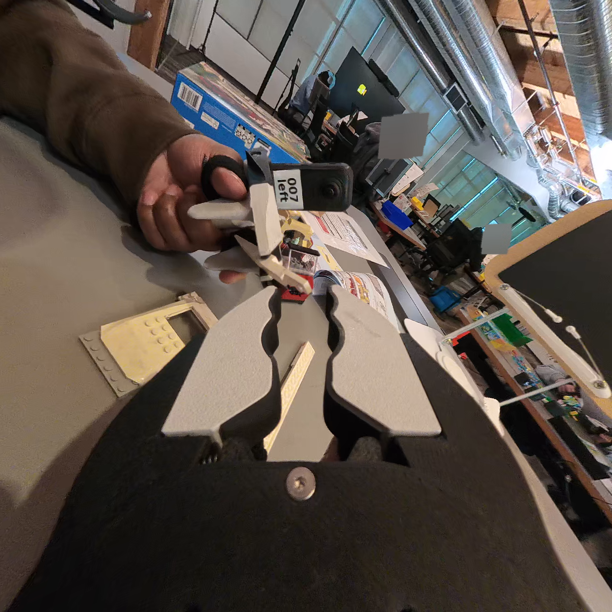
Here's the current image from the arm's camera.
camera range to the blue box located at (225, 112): 0.436 metres.
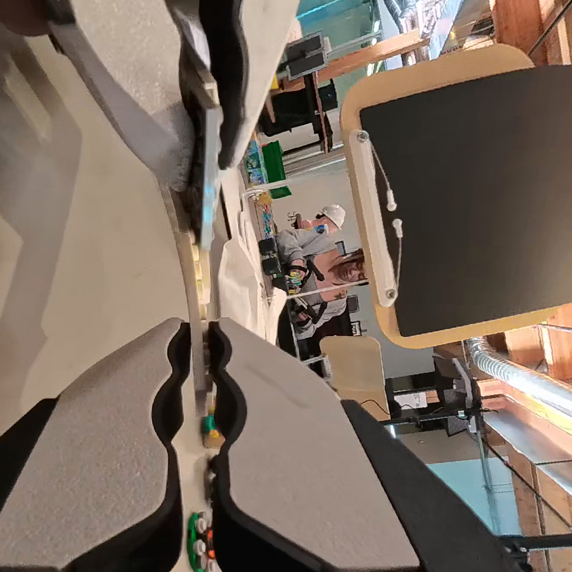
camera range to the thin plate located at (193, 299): 0.131 metres.
